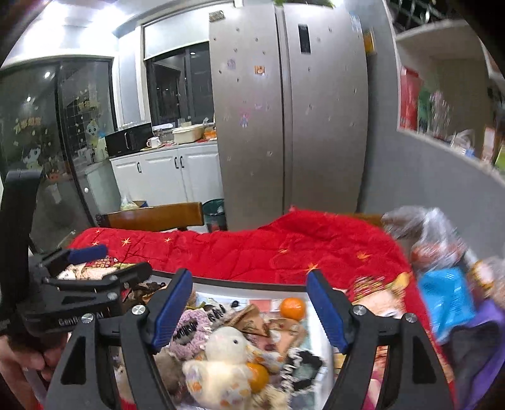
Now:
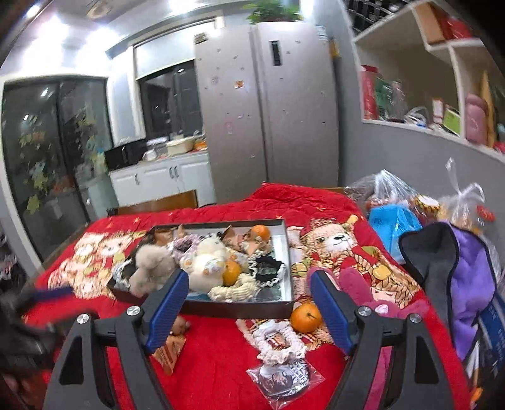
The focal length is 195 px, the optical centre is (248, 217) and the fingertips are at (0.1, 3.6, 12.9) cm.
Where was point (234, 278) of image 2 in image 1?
[260, 387]
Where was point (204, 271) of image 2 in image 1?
[222, 403]
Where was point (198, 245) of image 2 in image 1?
[209, 339]
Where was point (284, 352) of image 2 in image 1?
out of view
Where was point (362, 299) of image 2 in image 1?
out of view
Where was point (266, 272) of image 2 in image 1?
[301, 376]
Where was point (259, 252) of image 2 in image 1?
[296, 355]
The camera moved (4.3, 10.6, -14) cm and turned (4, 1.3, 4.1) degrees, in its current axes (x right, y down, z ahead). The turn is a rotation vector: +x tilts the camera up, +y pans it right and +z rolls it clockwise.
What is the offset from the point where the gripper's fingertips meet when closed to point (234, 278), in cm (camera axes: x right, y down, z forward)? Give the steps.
In image 1: (260, 387)
Lens distortion: too large to triangulate
Depth ≈ 27.6 cm
Right of the camera ≈ -2.0 cm
Down from the camera ≈ 8.9 cm
Offset = (right, down, depth) - fingertips = (-2.0, 8.9, 27.6) - (0.1, 3.6, 12.9) = (-2.1, 5.3, 14.7) cm
Would the fingertips close on that exact spot? no
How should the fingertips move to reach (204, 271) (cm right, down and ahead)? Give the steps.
In image 1: (222, 403)
Lens distortion: too large to triangulate
Depth ≈ 24.3 cm
Right of the camera ≈ -5.7 cm
Down from the camera ≈ 7.1 cm
Offset = (right, down, depth) - fingertips = (-5.7, 7.1, 24.3) - (0.1, 3.6, 12.9) = (-5.8, 3.5, 11.4) cm
Would the fingertips close on that exact spot? no
